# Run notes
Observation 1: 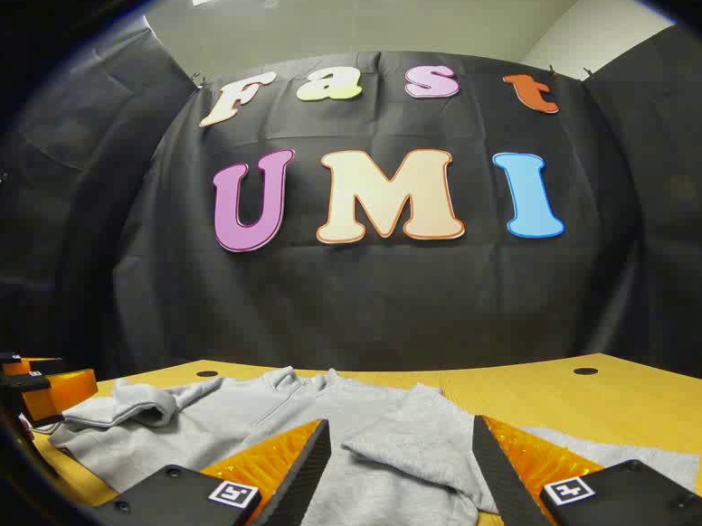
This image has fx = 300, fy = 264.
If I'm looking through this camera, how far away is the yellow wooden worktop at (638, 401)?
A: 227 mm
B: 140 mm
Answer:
A
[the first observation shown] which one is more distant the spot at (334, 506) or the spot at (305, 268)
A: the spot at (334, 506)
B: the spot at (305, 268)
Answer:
B
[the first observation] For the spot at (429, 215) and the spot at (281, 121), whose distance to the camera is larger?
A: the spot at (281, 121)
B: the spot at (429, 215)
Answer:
A
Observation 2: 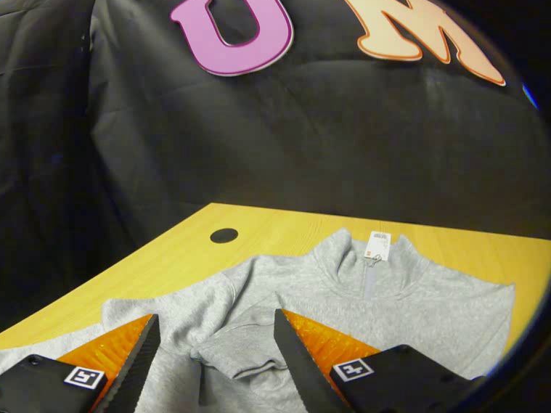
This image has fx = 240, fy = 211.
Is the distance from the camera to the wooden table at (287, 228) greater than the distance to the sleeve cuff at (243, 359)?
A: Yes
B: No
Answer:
A
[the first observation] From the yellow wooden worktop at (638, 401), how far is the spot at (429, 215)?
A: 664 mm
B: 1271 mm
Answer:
A
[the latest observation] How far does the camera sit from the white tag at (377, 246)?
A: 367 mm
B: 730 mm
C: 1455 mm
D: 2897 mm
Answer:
A
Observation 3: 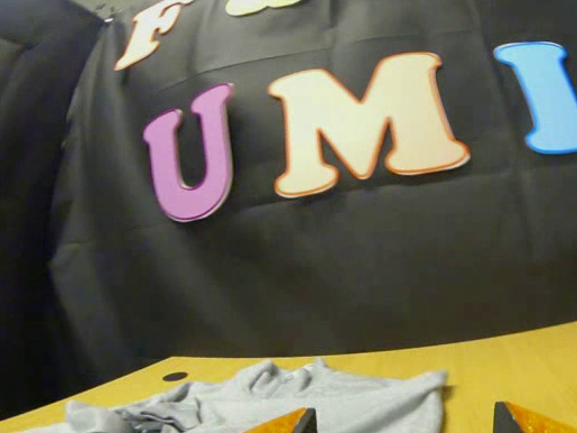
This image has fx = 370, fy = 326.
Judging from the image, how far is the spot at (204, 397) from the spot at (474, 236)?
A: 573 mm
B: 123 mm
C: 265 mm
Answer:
A
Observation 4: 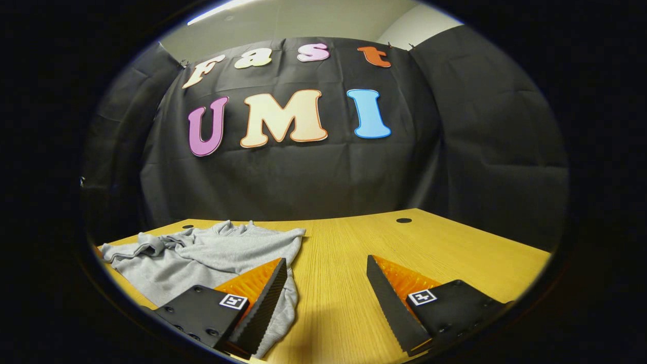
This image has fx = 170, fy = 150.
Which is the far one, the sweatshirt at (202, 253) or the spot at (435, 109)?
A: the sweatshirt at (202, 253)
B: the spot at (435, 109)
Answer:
B
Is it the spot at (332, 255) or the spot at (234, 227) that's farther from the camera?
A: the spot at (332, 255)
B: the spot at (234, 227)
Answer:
B
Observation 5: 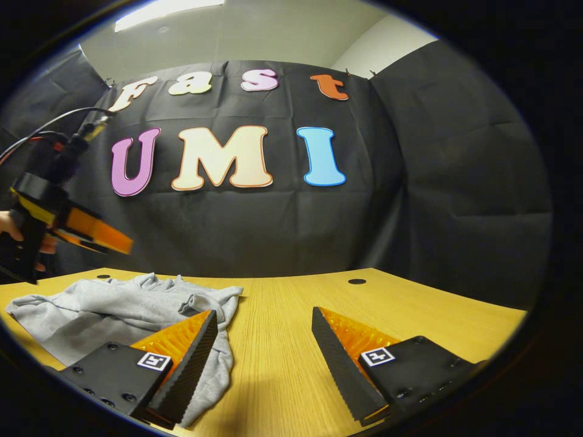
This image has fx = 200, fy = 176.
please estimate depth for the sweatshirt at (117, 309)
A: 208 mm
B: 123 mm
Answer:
A
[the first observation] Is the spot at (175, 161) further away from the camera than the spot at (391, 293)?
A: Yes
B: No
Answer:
A
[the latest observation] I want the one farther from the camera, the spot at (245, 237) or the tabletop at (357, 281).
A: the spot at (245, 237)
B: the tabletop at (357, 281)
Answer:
A
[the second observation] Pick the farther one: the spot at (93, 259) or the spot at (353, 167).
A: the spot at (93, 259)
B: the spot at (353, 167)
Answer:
A
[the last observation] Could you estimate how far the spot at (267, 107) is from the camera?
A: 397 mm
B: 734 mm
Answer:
B
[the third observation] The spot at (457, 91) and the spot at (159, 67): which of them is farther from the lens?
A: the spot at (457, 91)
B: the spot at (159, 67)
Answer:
B
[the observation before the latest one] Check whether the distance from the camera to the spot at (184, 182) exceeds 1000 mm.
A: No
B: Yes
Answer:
A
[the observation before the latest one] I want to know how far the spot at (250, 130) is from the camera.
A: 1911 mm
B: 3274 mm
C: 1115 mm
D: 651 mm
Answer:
D
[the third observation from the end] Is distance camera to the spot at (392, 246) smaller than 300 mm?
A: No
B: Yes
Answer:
A
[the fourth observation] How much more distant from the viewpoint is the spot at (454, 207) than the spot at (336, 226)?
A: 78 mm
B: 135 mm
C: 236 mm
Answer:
B
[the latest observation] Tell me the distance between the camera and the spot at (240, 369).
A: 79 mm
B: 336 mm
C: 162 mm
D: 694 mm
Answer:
C
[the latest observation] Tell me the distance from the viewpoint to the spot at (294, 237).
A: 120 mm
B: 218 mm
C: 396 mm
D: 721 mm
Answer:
D
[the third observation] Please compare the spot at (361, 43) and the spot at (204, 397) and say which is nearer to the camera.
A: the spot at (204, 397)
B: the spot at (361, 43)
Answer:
A
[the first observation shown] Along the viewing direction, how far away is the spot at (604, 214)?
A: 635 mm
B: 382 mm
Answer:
A
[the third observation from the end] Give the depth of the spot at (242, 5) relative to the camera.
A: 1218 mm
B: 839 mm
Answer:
B
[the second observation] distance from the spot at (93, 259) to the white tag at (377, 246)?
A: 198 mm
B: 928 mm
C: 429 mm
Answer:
B
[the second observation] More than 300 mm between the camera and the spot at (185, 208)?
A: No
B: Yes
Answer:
B
